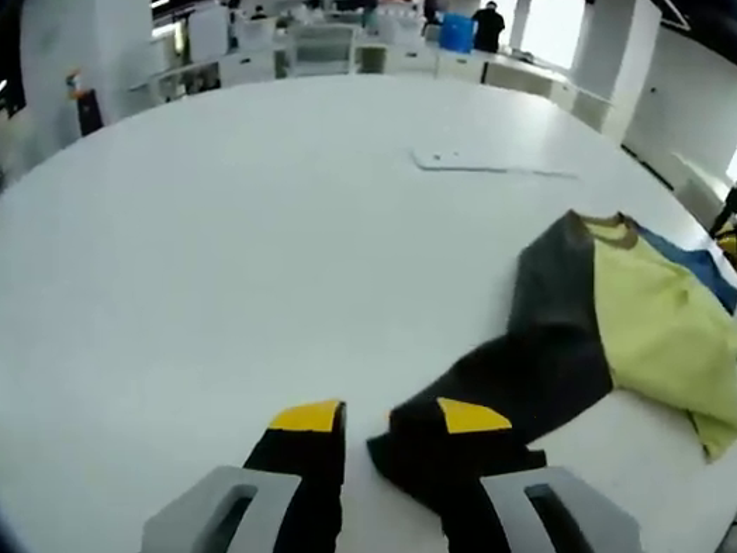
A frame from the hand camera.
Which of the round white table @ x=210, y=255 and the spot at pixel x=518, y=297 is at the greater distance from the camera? the round white table @ x=210, y=255
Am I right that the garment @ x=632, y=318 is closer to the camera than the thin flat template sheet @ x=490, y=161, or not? yes
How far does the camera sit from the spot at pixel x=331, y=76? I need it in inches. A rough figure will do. 27 in
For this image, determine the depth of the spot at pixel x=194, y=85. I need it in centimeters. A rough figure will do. 194 cm
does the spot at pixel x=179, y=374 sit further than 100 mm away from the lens yes
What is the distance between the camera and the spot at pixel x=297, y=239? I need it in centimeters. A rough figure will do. 25 cm
